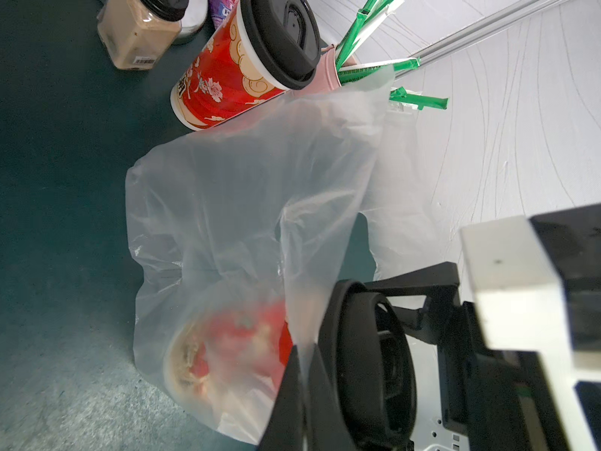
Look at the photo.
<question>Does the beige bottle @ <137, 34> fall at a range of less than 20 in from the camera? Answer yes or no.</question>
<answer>Yes</answer>
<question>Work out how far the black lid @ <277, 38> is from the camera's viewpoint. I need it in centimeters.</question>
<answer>19.0 cm</answer>
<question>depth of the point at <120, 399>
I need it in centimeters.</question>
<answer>24.3 cm</answer>
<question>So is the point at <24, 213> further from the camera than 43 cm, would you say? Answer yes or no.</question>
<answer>No</answer>
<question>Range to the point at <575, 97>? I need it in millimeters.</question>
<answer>498 mm</answer>
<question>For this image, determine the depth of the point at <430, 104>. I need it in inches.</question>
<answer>13.4 in</answer>
